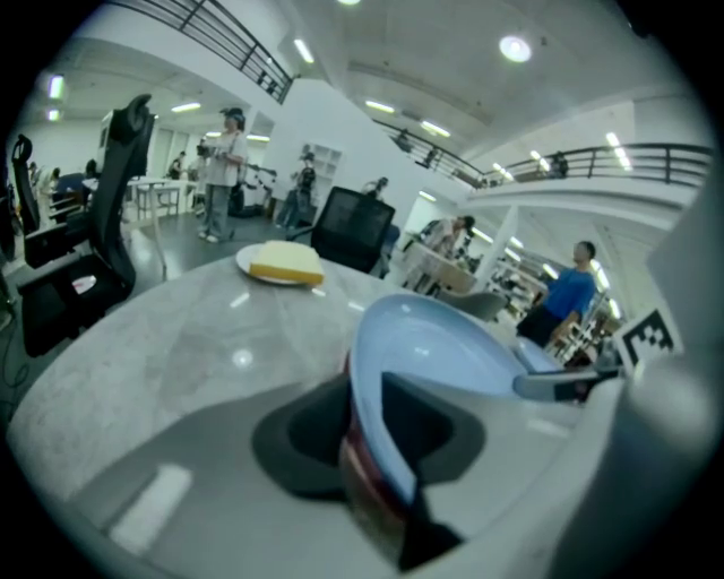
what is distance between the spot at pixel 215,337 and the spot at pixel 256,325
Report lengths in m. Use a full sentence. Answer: The spot at pixel 215,337 and the spot at pixel 256,325 are 0.045 m apart.
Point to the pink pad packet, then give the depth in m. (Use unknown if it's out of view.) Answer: unknown
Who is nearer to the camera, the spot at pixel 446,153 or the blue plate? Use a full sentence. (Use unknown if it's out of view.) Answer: The nearer to the camera, of the spot at pixel 446,153 and the blue plate, is the blue plate.
